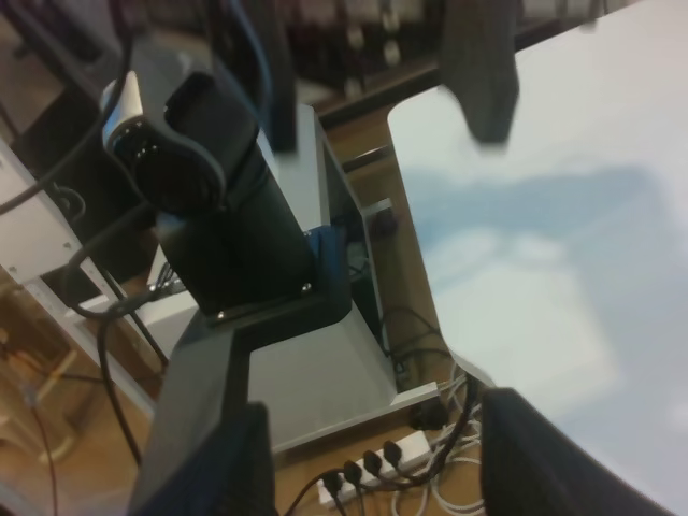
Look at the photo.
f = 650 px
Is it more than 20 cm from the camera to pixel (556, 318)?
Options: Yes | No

Yes

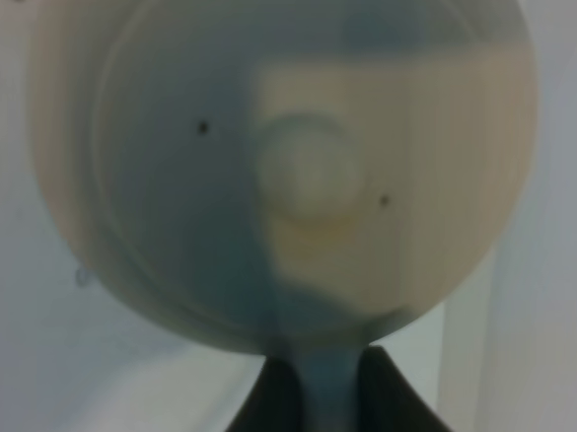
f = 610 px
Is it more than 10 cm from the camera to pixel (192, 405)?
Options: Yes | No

Yes

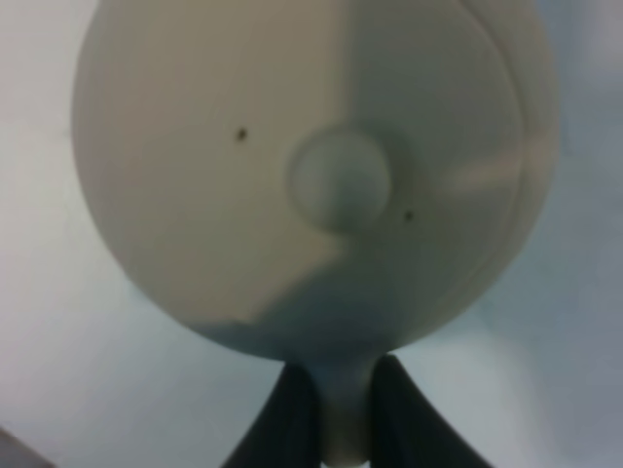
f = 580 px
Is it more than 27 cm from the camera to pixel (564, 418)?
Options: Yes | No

No

